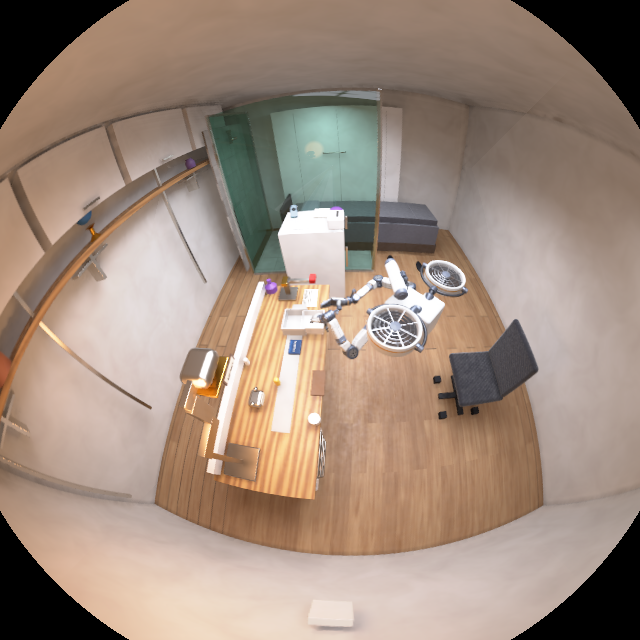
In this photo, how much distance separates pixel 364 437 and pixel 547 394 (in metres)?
2.104

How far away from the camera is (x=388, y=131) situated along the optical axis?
2.476m

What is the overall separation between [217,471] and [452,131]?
523.0 cm

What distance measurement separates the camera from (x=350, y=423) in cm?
193.6

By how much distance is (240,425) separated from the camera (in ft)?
4.218

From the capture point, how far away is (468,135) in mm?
2316

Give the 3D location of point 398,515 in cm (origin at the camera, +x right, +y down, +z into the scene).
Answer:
(67.3, 167.5, 132.4)

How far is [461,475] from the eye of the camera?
1.439m

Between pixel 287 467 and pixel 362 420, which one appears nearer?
pixel 287 467

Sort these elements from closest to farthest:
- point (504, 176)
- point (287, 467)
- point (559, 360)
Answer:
1. point (287, 467)
2. point (559, 360)
3. point (504, 176)

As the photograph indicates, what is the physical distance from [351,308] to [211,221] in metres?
2.403

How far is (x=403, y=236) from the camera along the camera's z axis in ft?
10.549

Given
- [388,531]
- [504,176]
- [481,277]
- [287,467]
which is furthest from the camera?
[481,277]

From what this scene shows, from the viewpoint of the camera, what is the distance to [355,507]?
4.686 ft

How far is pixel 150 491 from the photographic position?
1374mm

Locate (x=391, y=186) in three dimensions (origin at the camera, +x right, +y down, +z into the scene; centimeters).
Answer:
(121.9, -227.6, 323.1)

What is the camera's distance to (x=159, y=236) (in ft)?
6.115

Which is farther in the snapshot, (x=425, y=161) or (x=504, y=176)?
(x=425, y=161)

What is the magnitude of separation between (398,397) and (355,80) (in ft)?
12.448

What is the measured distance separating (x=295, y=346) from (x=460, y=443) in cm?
182.9

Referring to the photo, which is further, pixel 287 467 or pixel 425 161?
pixel 425 161

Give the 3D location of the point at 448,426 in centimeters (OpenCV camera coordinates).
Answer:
(125.4, 103.9, 177.2)

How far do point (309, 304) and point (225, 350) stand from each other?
4.481ft
